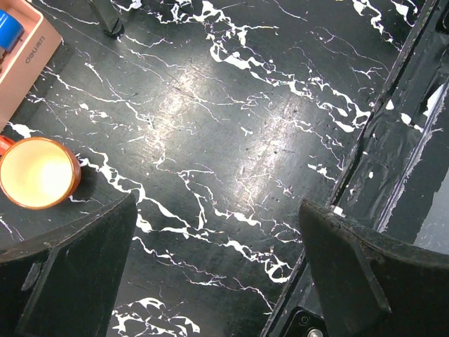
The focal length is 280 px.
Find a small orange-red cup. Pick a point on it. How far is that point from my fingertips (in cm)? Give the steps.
Where the fingertips would meet: pixel (215, 205), depth ≈ 14.9 cm
Small orange-red cup: pixel (39, 170), depth ≈ 25.1 cm
Forward = object depth - fingertip depth = 25.1 - 14.9 = 10.2 cm
Right of the fingertips ≈ -16.4 cm
Down from the fingertips ≈ -1.9 cm
Straight-line distance = sqrt(forward^2 + right^2 + down^2) = sqrt(10.2^2 + (-16.4)^2 + (-1.9)^2) = 19.4 cm
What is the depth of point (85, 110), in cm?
30.2
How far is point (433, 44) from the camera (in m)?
0.364
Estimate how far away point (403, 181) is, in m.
0.354
